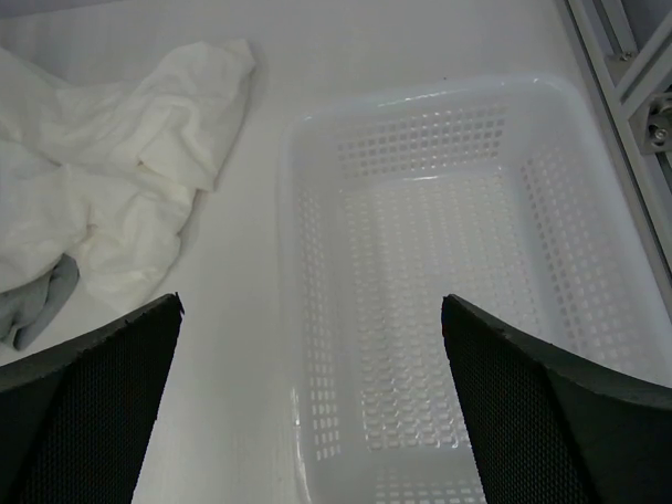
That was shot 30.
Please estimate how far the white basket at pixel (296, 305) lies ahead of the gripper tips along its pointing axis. Around 10.2 cm
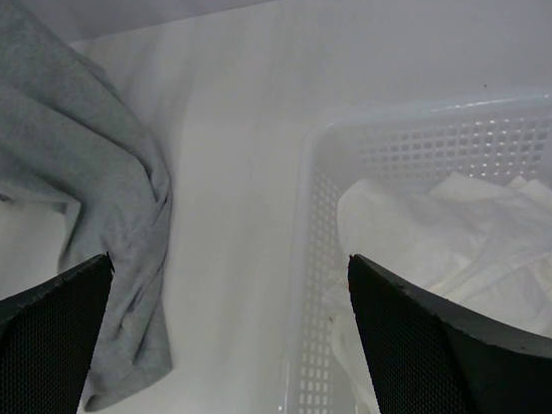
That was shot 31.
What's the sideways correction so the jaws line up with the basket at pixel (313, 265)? Right 7.2 cm
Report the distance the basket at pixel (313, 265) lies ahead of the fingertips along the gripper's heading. Around 10.7 cm
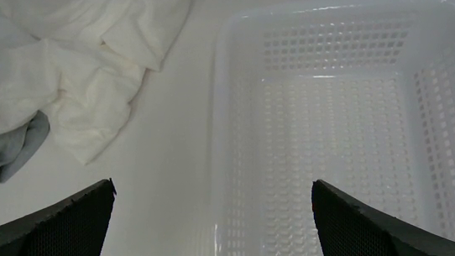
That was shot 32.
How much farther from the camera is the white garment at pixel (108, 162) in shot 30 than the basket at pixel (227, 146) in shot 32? 16.9 cm
